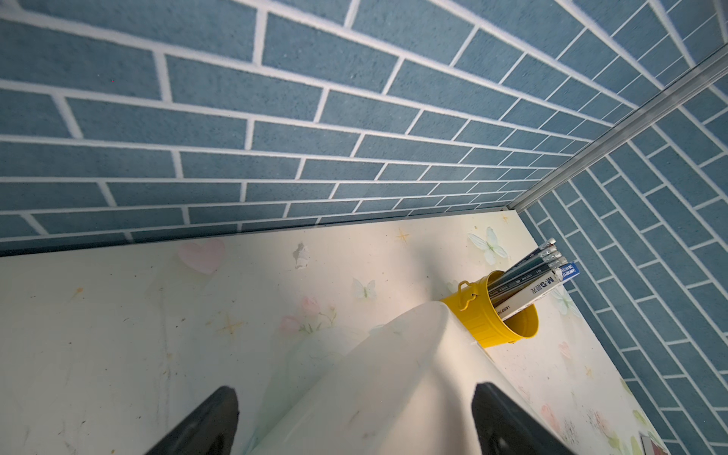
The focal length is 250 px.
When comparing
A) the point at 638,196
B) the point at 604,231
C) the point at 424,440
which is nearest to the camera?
the point at 424,440

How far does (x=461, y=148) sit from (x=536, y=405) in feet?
1.430

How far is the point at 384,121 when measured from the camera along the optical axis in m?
0.297

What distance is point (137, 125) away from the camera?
205 mm

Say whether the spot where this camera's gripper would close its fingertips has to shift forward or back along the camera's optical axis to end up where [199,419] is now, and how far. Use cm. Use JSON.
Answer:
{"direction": "back", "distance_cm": 2.0}

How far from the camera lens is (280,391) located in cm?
29.3

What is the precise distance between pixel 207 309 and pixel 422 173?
364mm

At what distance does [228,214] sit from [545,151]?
0.626 metres

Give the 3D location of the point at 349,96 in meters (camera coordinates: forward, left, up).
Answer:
(0.251, 0.006, 0.136)

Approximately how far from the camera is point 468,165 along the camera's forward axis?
463mm

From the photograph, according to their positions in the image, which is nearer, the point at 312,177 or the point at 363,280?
the point at 312,177

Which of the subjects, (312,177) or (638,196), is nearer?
(312,177)

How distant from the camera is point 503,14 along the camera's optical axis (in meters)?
0.237

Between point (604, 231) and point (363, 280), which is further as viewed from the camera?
point (604, 231)

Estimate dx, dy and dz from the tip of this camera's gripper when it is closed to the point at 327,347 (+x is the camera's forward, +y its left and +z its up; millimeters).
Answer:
(241, 37, -77)

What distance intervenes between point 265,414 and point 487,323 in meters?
0.298

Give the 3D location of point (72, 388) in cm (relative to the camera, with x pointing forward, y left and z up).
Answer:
(23.0, 25.7, -12.2)

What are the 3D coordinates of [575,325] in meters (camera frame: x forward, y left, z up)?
(0.611, -0.529, -0.183)

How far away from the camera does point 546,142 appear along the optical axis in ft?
1.656

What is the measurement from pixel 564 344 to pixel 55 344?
0.819 meters

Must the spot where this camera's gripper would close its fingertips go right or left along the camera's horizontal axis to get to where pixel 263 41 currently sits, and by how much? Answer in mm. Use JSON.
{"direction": "left", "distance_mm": 67}

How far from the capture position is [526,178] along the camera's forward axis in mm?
640

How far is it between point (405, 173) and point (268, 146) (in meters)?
0.223

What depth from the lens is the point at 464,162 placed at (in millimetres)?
450

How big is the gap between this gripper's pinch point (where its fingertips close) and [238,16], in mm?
221

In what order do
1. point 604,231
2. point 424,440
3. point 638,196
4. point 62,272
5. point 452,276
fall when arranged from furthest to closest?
1. point 604,231
2. point 638,196
3. point 452,276
4. point 62,272
5. point 424,440

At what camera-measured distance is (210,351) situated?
0.283 metres
